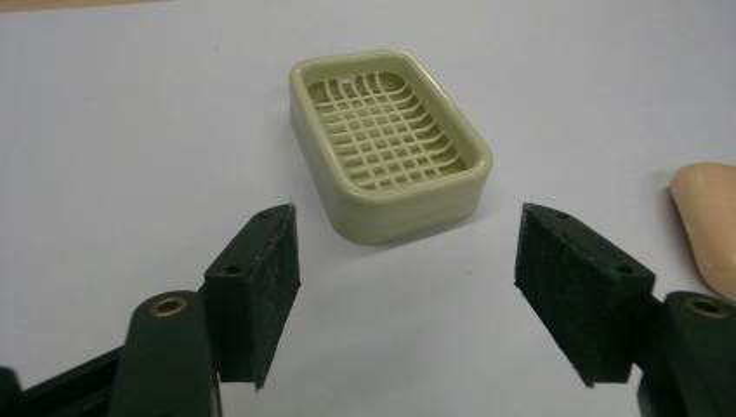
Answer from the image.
> Not the pixel distance, the real one: how far is the soap at (x=710, y=223) from the dish at (x=387, y=153)? Report lengths in cm. Just the number.
16.8
> Would the dish make it through a 5 cm-wide passage?
No
